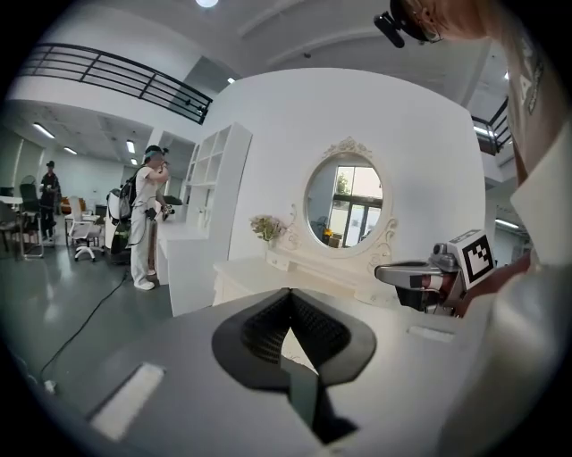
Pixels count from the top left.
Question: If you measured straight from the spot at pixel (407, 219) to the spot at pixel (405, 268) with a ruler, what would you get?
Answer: 59 cm

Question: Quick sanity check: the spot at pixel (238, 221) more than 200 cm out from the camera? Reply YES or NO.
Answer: NO

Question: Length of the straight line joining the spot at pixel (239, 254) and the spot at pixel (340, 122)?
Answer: 136 cm

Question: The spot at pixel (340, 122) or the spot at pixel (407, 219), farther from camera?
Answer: The spot at pixel (340, 122)

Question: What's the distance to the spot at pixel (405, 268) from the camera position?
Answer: 16 cm

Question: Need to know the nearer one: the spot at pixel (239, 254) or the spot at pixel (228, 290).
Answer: The spot at pixel (228, 290)

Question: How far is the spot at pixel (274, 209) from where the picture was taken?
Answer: 102 cm

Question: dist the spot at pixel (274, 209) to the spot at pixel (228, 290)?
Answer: 64 cm

